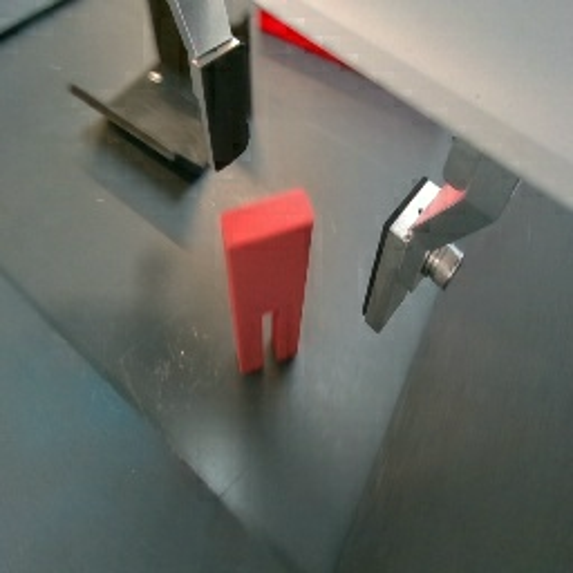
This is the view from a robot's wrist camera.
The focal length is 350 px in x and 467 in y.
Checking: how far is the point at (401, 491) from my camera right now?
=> 17.9 centimetres.
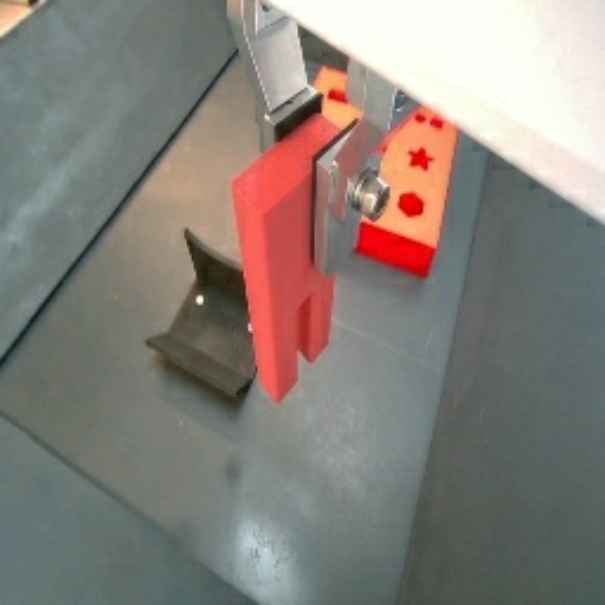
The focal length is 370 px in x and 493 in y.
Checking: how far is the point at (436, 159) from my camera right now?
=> 51.6 centimetres.
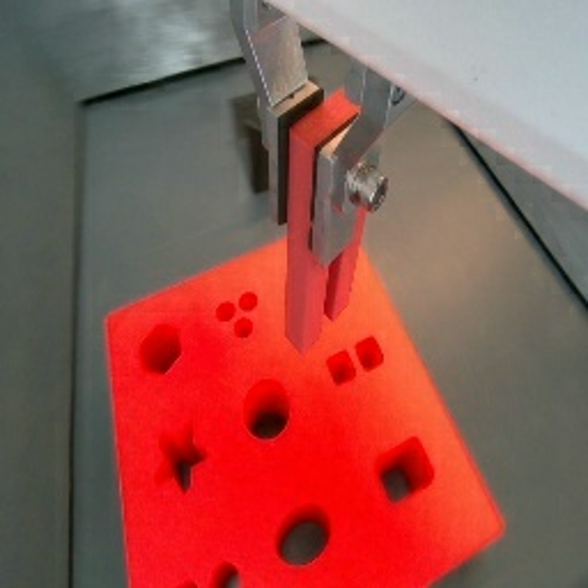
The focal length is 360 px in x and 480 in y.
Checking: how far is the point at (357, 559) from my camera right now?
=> 22.2 centimetres.
